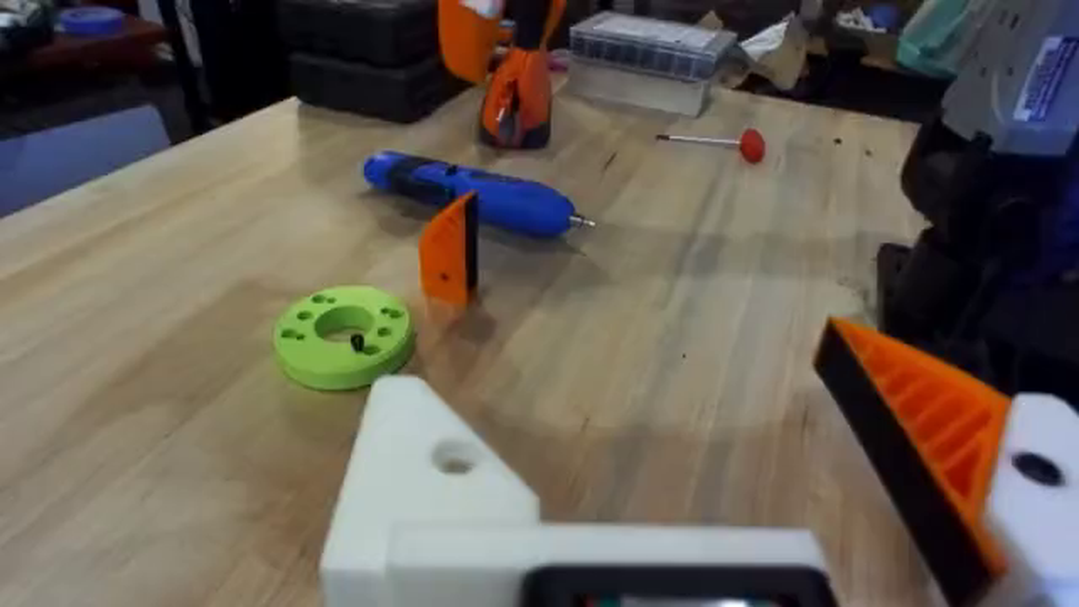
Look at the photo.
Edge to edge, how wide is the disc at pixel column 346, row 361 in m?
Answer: 0.088 m.
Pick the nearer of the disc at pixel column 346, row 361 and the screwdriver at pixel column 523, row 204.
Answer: The disc.
